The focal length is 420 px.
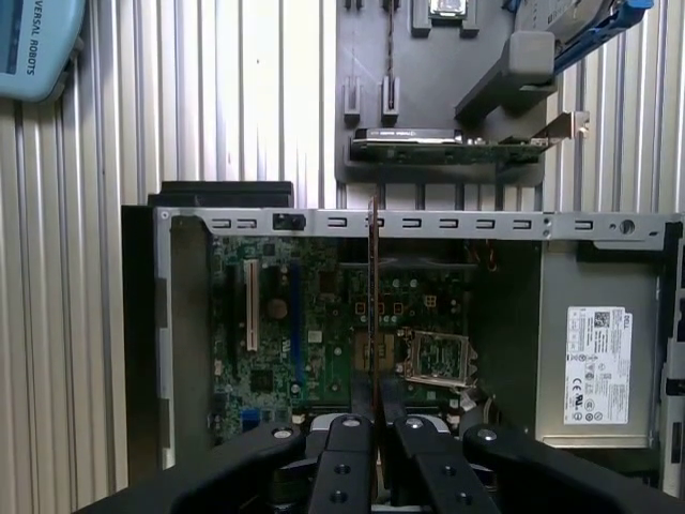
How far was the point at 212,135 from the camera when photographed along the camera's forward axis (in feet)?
1.35

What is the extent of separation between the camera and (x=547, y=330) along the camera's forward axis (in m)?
0.27

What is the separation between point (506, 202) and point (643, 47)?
7.93 inches

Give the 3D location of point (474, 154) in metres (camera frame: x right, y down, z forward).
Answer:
(0.113, -0.091, 0.361)

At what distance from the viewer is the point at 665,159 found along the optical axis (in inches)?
16.42

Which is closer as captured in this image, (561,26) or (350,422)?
(350,422)

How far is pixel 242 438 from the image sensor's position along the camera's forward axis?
104 millimetres

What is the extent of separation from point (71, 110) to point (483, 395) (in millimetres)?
494

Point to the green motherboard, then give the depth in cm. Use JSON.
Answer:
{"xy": [321, 353], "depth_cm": 41.2}

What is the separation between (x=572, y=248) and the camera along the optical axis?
0.871 ft

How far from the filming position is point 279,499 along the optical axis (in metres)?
0.10

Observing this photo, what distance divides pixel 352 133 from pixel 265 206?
177mm

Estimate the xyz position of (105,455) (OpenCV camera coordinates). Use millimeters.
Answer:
(-244, 199, 429)

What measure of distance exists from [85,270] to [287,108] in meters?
0.26

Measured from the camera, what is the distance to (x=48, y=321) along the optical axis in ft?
1.39

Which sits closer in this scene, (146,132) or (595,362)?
(595,362)

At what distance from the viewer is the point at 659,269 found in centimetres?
26.5

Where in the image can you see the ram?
(373, 278)

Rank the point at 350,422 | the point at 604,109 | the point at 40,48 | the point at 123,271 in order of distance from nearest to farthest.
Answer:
the point at 350,422 → the point at 123,271 → the point at 40,48 → the point at 604,109
